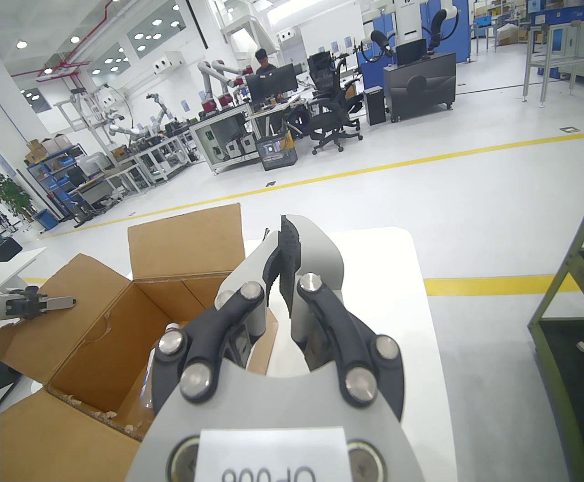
The distance between the lens and point (x=410, y=126) is 9 ft.
In this photo, of point (x=82, y=379) and point (x=374, y=27), the more distant one is point (x=374, y=27).
When the large brown cardboard box at (x=182, y=251) and point (x=288, y=171) are compared by distance to the camera, the closer is the large brown cardboard box at (x=182, y=251).
Looking through the camera, point (x=121, y=260) is about 8 ft away.
As the crow flies, point (x=288, y=171) to point (x=173, y=268) is 9 ft.
From the large brown cardboard box at (x=182, y=251) to point (x=374, y=27) it is 13 ft.
The distance between the lens and point (x=430, y=118) is 9 ft.
